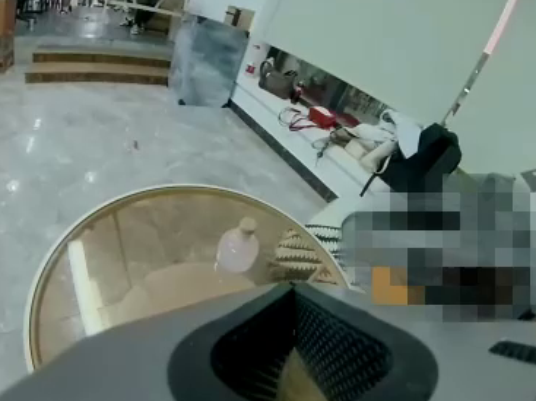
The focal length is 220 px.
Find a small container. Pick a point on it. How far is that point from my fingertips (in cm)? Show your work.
Where the fingertips would meet: pixel (305, 277), depth ~ 11.0 cm
Small container: pixel (240, 242), depth ~ 37.9 cm
Ahead = object depth - fingertip depth = 37.9 - 11.0 = 26.9 cm
Right of the fingertips ~ -9.7 cm
Down from the fingertips ~ 6.6 cm
Distance = sqrt(ahead**2 + right**2 + down**2) = sqrt(26.9**2 + (-9.7)**2 + 6.6**2) = 29.3 cm
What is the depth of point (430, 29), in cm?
109.0
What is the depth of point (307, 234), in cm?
56.1
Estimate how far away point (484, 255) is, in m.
0.10
